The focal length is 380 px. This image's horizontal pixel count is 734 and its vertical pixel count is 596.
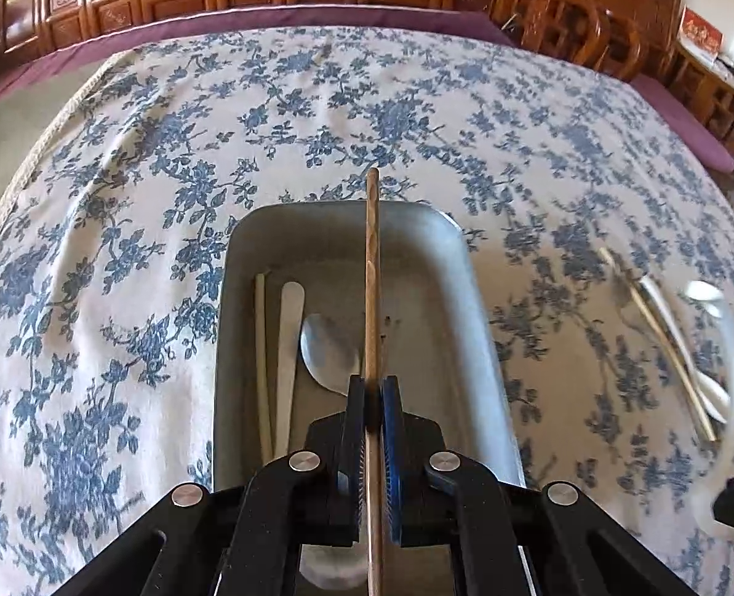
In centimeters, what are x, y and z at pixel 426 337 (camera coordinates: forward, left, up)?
(22.2, -3.5, -2.3)

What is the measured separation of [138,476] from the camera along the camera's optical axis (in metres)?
0.16

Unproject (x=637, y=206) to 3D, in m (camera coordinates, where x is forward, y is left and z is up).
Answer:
(0.324, -0.291, 0.098)

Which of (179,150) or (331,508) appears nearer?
(331,508)

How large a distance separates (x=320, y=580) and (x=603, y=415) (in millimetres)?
195

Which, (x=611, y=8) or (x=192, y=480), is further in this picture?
(x=611, y=8)

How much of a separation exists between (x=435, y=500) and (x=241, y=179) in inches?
10.78

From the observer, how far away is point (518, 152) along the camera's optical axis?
0.34 metres

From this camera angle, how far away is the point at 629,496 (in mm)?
175

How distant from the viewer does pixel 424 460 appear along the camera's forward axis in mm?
83

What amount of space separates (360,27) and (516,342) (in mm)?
525

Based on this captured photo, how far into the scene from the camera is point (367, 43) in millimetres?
454

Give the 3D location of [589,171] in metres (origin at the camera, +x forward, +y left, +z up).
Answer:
(0.340, -0.238, 0.136)

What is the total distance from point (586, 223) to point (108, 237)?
15.83 inches

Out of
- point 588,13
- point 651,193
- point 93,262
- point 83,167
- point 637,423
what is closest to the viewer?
point 637,423

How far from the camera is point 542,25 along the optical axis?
2.348 feet

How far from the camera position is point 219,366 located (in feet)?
0.49

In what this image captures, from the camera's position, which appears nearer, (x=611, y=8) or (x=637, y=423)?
(x=637, y=423)

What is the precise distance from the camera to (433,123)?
1.134 ft

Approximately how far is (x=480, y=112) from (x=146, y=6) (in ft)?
3.93

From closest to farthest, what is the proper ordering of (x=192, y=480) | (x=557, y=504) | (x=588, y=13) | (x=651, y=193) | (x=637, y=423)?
(x=557, y=504) → (x=192, y=480) → (x=637, y=423) → (x=651, y=193) → (x=588, y=13)

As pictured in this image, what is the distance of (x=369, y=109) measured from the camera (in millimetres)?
348

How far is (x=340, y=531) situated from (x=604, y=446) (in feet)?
0.67
